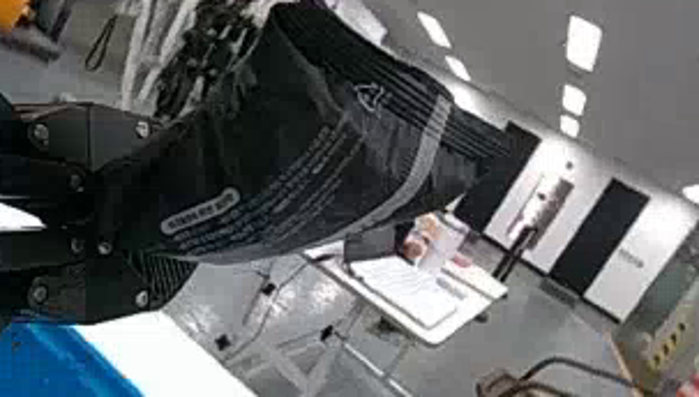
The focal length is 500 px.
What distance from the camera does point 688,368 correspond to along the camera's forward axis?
21.987ft

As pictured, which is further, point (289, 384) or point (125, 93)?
point (125, 93)

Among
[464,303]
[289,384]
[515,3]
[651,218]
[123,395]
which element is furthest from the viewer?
[651,218]

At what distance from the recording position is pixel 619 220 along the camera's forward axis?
860.0 cm

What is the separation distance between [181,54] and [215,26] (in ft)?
0.91

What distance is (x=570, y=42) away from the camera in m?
5.08

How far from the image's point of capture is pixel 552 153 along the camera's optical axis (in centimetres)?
861.9

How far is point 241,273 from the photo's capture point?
267.5cm

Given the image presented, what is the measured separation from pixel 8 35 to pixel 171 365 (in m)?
1.34

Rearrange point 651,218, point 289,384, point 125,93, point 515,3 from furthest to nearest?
point 651,218 > point 515,3 > point 125,93 > point 289,384

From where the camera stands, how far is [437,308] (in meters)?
1.21

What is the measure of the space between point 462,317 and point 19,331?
1.14m

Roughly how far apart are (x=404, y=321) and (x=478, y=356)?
107.45 inches

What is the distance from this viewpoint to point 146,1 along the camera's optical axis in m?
3.44

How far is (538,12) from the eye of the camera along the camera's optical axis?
493.6 cm

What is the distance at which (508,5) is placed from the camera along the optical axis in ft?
17.08

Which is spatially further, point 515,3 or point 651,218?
point 651,218

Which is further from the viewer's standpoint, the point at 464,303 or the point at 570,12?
the point at 570,12

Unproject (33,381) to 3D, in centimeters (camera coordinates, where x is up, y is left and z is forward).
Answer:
(-10.5, 18.1, 28.6)

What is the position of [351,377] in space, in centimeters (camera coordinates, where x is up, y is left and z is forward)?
(-80.0, -1.1, 221.6)

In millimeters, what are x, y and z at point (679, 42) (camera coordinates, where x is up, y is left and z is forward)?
(1229, -2600, 3886)

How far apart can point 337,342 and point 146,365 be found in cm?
81.6

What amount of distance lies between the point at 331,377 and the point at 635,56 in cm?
421.4
